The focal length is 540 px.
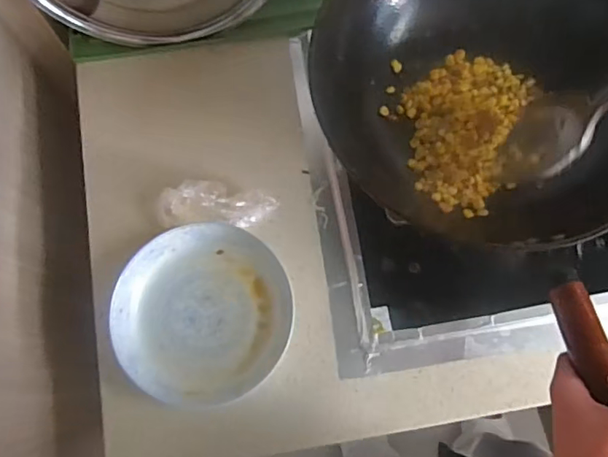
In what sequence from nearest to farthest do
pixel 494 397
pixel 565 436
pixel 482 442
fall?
pixel 565 436 < pixel 494 397 < pixel 482 442

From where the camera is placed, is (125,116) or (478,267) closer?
(478,267)

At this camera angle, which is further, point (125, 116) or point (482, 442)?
point (482, 442)

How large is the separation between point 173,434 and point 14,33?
54.0cm

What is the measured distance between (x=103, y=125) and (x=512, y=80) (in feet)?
1.625

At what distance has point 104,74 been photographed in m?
0.693

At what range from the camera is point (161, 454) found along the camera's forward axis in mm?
575

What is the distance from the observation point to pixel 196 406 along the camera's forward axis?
1.899 ft

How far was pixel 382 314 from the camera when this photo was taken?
1.975ft

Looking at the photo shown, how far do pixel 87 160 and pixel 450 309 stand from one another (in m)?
0.471

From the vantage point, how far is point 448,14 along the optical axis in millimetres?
604

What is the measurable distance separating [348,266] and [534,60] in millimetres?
306

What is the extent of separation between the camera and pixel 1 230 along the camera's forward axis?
1.987 feet

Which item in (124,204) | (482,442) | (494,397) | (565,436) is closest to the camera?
(565,436)

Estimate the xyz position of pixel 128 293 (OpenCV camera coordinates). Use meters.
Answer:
(-0.192, 0.071, 0.588)

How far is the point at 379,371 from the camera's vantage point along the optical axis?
59.2 cm

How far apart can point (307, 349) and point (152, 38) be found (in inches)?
17.56

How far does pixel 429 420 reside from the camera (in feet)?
1.903

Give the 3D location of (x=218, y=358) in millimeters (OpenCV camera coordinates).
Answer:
(-94, 141, 588)

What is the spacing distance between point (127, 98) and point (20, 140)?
14.6 cm

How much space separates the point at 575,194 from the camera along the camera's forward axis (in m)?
0.557

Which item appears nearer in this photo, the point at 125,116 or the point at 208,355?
the point at 208,355

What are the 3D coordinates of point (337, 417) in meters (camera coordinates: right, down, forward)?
(0.036, 0.204, 0.583)
